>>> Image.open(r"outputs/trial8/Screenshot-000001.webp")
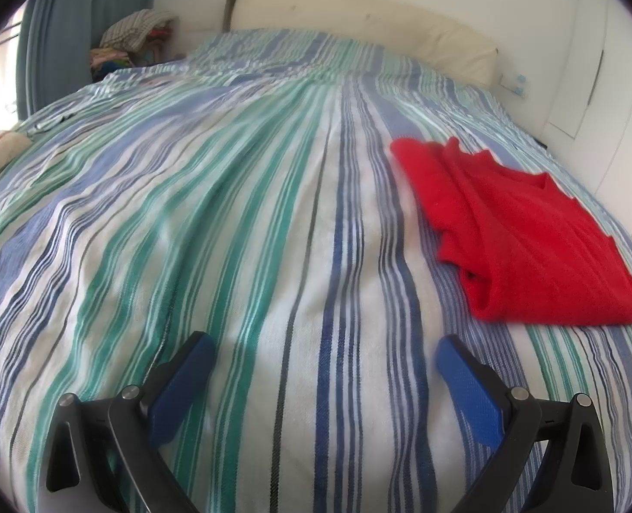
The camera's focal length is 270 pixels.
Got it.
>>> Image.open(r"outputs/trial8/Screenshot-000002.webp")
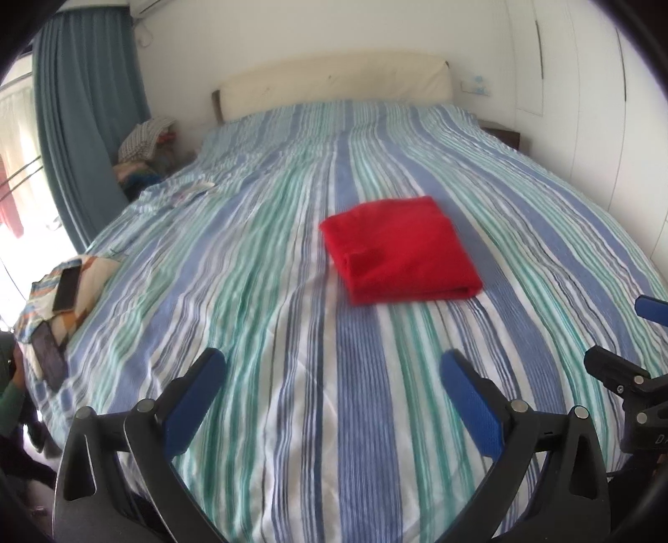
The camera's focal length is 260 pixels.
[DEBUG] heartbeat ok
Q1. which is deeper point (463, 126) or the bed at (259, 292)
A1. point (463, 126)

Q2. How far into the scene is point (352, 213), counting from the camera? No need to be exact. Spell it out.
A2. forty-three centimetres

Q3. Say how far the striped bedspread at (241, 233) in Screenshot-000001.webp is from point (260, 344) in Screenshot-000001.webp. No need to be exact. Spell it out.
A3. six centimetres

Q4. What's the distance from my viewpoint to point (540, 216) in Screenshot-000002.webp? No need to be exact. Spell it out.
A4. forty centimetres

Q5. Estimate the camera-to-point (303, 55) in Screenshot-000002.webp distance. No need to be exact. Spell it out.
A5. one hundred twenty-seven centimetres

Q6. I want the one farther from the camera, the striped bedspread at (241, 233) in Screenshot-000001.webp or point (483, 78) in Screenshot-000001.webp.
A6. point (483, 78) in Screenshot-000001.webp

